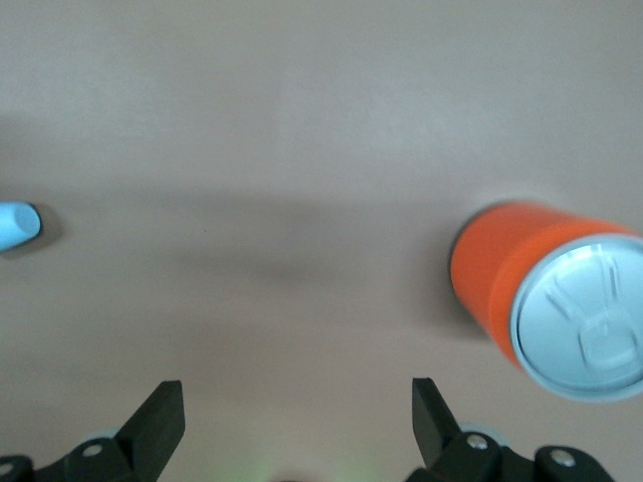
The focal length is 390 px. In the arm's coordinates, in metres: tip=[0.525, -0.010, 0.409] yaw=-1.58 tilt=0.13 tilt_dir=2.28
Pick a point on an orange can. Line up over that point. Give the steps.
Orange can: pixel (548, 278)
Spot straight below the gripper: (341, 226)
Gap right in the image ≈ 0.201 m
Gap up in the image ≈ -0.016 m
Image right, in the arm's axes = (cos(yaw), sin(yaw)) = (cos(-1.58), sin(-1.58)) = (-0.009, -1.000)
Image up, in the arm's axes = (-sin(yaw), cos(yaw)) = (1.000, -0.009)
Move = gap right × image right + gap up × image up = 0.201 × (-0.009, -1.000) + (-0.016) × (1.000, -0.009) = (-0.018, -0.201) m
Target = tip + move = (0.525, -0.010) + (-0.018, -0.201) = (0.507, -0.211) m
Length of the move = √((-0.018)² + (-0.201)²) = 0.202 m
Lined up before the move (within 0.02 m)? 0.202 ≥ 0.02, so no
